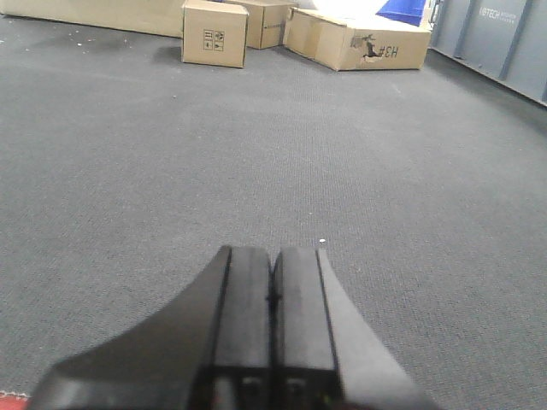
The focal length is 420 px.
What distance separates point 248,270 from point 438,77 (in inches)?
38.22

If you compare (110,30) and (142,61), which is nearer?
(142,61)

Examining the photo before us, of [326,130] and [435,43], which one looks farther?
[435,43]

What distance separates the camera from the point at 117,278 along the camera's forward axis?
0.28 m

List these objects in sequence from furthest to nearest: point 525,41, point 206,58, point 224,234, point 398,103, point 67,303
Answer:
1. point 525,41
2. point 206,58
3. point 398,103
4. point 224,234
5. point 67,303

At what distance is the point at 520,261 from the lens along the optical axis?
0.36 m

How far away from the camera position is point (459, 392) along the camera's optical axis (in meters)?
0.24

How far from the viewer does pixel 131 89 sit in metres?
0.63

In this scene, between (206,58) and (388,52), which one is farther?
(388,52)

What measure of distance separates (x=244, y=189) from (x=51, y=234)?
0.562 ft

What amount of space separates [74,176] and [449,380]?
1.113 feet

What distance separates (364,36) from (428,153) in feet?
1.41

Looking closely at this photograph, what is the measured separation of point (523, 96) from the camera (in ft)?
2.85

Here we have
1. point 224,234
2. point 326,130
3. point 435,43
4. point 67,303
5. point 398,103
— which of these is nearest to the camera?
point 67,303

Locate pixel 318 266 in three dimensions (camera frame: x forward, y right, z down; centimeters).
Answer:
(11.3, 1.5, 2.1)

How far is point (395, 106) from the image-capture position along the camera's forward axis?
0.72 m

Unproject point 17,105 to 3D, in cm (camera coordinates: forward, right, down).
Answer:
(52.3, -30.1, -9.9)

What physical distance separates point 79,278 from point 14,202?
116 millimetres

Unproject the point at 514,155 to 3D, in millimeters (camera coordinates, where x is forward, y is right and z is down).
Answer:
(582, 343, -41)

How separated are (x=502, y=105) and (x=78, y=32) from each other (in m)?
0.88

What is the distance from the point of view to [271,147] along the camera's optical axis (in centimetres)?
50.7

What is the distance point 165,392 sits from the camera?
60 millimetres

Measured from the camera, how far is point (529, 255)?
1.223 feet
